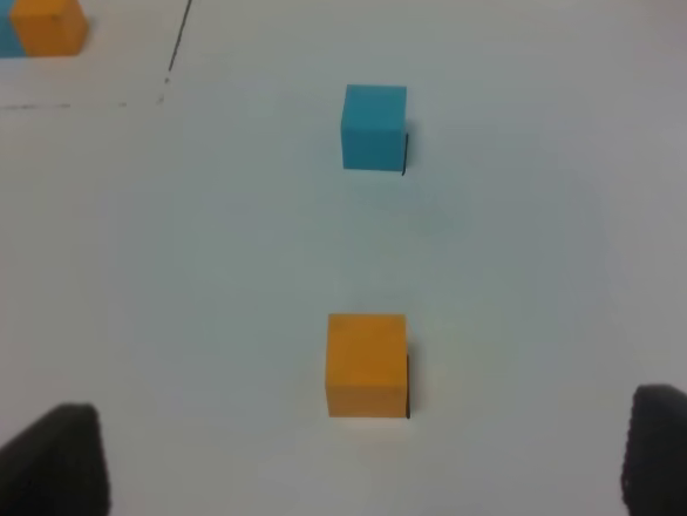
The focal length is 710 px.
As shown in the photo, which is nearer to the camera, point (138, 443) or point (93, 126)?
point (138, 443)

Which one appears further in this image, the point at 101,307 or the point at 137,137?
the point at 137,137

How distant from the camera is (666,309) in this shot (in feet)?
1.374

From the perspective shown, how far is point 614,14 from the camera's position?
59.4 cm

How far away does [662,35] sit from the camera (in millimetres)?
575

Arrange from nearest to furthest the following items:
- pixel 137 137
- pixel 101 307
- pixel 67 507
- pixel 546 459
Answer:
pixel 67 507, pixel 546 459, pixel 101 307, pixel 137 137

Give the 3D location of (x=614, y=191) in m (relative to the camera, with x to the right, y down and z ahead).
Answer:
(0.179, -0.044, 0.475)

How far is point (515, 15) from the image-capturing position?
0.598 metres

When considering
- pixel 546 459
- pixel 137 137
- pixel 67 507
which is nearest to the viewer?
pixel 67 507

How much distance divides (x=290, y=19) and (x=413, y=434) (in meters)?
0.380

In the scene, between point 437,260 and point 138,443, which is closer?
point 138,443

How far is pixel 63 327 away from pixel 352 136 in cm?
21.4

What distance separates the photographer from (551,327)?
0.413 m

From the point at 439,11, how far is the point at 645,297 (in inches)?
12.13

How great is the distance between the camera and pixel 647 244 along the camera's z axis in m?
0.448

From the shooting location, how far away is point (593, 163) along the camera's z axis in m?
0.492

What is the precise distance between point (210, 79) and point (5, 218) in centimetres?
18.5

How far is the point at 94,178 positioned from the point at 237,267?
13.2 centimetres

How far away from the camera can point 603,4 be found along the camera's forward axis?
23.78 inches

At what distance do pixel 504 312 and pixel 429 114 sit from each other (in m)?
0.177

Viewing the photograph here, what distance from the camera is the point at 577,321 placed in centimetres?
41.5

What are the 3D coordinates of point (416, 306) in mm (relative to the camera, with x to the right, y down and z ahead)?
(43, 29, 424)

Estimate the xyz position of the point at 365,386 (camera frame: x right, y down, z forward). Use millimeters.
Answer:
(11, 63, 354)
